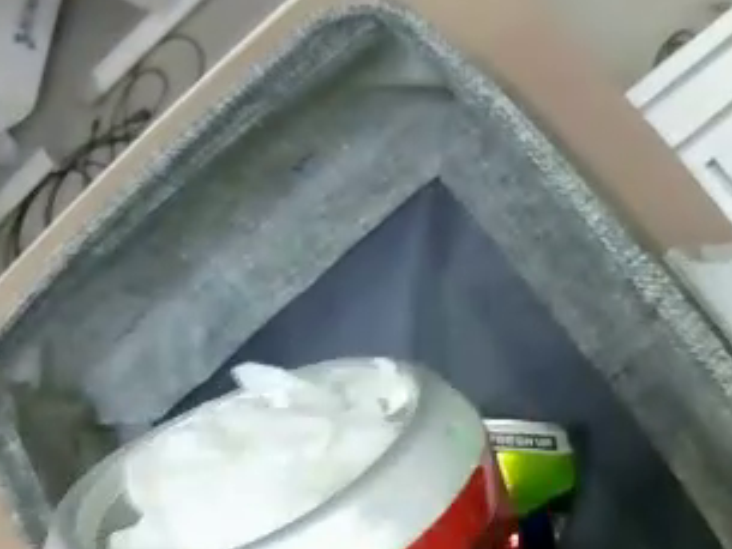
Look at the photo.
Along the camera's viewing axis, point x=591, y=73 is 33 cm out.
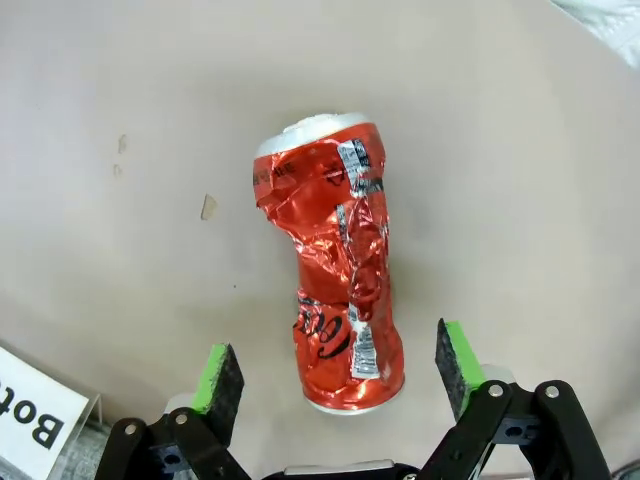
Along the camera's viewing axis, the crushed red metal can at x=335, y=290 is 15 cm out.
